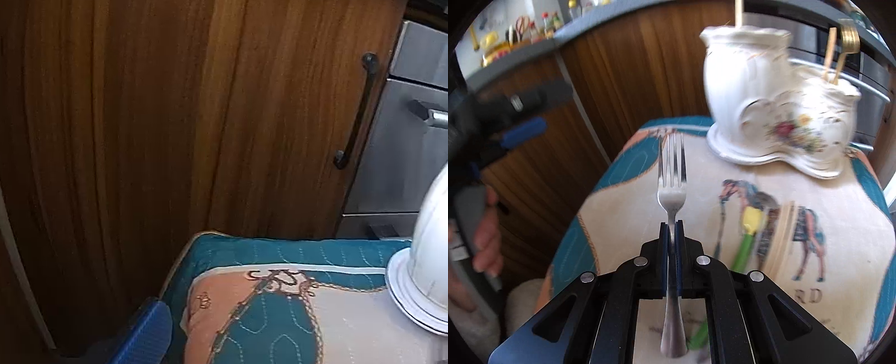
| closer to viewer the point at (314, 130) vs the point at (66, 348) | point at (314, 130) |
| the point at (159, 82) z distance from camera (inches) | 14.8 |
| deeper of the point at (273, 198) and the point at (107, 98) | point at (273, 198) |
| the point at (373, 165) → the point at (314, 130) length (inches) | 4.4 |
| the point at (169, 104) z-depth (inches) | 15.4 |
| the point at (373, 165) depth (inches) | 18.8 |
